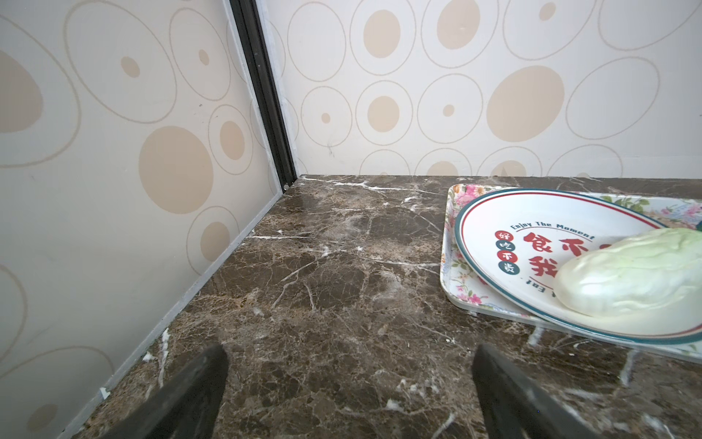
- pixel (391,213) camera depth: 365 millimetres.
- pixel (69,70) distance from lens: 219 millimetres.
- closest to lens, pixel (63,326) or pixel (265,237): Pixel (63,326).
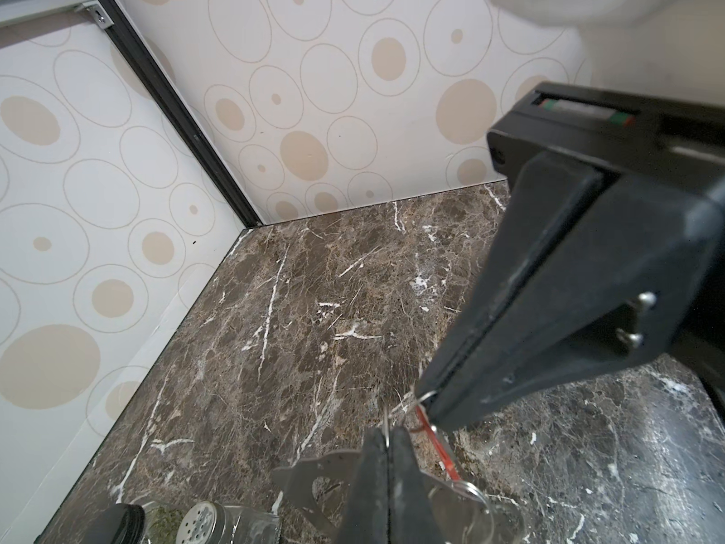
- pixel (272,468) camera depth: 340 millimetres.
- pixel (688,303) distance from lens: 73 millimetres.
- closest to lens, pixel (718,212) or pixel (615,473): Pixel (718,212).
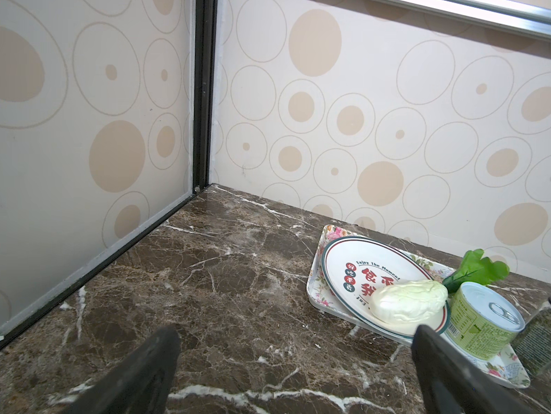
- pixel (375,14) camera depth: 419 millimetres.
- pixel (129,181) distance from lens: 413 millimetres.
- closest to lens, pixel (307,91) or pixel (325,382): Pixel (325,382).
